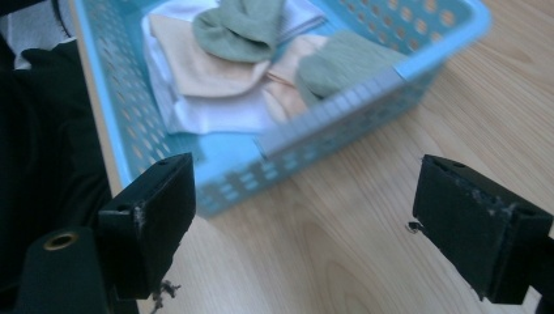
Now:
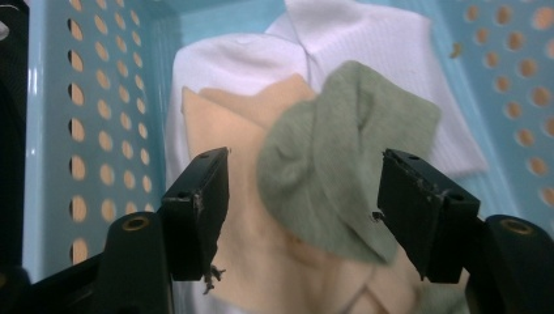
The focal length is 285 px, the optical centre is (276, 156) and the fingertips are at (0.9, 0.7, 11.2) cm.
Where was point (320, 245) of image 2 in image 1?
[239, 60]
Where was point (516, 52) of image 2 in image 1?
out of view
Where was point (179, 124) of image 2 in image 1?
[151, 45]
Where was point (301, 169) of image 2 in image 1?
[218, 29]
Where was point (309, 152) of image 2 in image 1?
[221, 22]
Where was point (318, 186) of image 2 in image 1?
[229, 33]
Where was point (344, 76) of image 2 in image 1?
out of view
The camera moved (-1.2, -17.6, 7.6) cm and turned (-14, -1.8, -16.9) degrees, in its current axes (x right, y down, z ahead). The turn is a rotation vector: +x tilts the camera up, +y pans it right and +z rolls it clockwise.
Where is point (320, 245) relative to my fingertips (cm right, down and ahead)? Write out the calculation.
Match in image 1: (239, 60)
Lens distortion: small
Corrected for the turn = (239, 60) rotated by (14, 1.8, 16.9) degrees = (288, -32)
Shift in y = -32 - 245 = -277 px
Pixels from centre = -32 - 156 = -188 px
Depth = (focal length * move down - pixels from centre * move ahead) / shift = (285 * (-17.6) - (-188) * 7.6) / (-277) = (-5016 - (-1428.8)) / (-277) = -3587.2 / (-277) = 13.0 cm
Right of the camera = (x - centre x) * depth / focal length = (320 - 276) * 13.0 / 285 = 2.0 cm
Down from the camera = (y - centre y) * depth / focal length = (245 - 156) * 13.0 / 285 = 4.1 cm
From the fingertips = (right, down, depth) - fingertips = (2.0, 4.1, 13.0) - (0.9, 0.7, 11.2) = (1.1, 3.4, 1.8) cm
Would the fingertips close on that exact spot? no
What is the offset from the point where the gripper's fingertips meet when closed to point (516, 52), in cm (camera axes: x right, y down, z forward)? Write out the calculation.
Match in image 1: out of view, so can't triangulate
Depth by eye ≈ 13.8 cm
Right of the camera ≈ 11.8 cm
Down from the camera ≈ -5.1 cm
From the fingertips = (right, down, depth) - fingertips = (11.8, -5.1, 13.8) - (0.9, 0.7, 11.2) = (10.9, -5.8, 2.6) cm
Would the fingertips close on that exact spot? no
